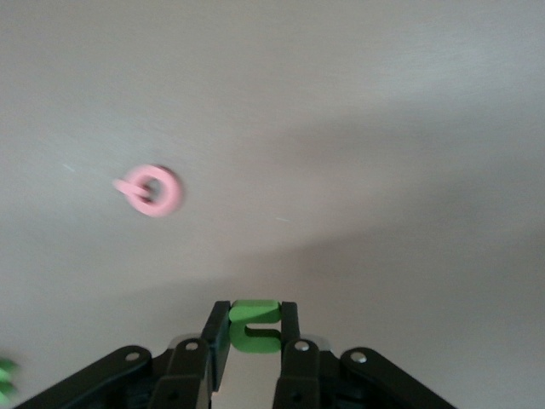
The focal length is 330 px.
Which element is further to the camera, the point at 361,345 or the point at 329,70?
the point at 361,345

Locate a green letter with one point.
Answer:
[255,325]

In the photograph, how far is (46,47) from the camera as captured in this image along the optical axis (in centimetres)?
20.7

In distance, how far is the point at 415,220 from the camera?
230mm

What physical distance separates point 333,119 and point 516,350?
224 mm

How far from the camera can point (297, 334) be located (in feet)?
0.429

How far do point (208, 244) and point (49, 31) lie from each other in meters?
0.168

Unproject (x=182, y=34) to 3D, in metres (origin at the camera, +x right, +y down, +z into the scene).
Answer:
(-0.058, -0.109, 0.207)

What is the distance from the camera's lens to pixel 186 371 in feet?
0.332

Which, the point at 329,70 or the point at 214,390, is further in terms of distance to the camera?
the point at 329,70

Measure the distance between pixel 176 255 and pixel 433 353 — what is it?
8.12 inches

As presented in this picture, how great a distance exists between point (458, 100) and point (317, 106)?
93 mm

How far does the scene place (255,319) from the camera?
15.1 centimetres

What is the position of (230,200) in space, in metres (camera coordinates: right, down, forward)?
(-0.031, -0.005, 0.226)

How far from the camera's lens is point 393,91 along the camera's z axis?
0.214 meters

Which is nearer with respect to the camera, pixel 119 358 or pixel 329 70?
pixel 119 358

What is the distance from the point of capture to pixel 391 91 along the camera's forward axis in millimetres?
214

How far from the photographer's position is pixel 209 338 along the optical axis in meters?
0.126
